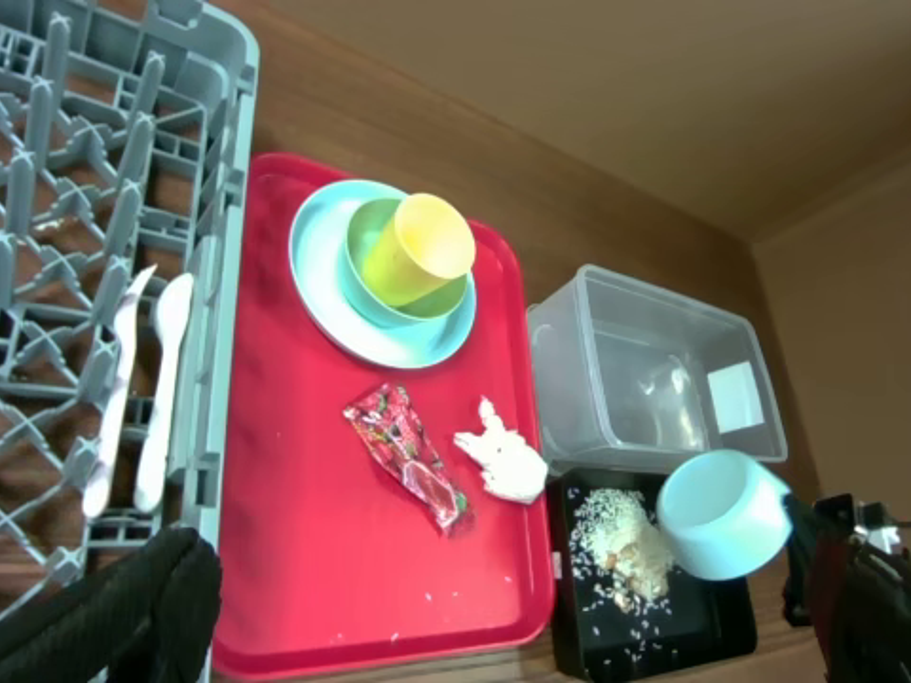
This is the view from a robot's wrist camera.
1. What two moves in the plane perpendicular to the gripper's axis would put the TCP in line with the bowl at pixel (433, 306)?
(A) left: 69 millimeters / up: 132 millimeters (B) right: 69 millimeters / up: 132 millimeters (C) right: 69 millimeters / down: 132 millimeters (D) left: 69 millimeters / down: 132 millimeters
(D)
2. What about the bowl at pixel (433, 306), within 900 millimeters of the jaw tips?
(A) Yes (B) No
(A)
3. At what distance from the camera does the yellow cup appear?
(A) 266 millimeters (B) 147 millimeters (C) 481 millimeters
(C)
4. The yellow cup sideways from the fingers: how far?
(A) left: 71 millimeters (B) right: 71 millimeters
(A)
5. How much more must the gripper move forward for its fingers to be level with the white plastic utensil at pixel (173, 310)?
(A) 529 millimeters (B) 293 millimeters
(B)
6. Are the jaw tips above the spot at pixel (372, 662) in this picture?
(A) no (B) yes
(B)
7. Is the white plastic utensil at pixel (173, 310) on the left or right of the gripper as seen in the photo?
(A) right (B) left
(B)
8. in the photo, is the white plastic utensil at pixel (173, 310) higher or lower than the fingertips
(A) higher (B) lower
(A)
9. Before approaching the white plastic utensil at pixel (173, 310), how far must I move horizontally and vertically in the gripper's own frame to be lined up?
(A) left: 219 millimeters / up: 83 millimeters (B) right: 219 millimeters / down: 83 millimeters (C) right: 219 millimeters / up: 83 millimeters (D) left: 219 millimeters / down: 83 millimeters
(D)
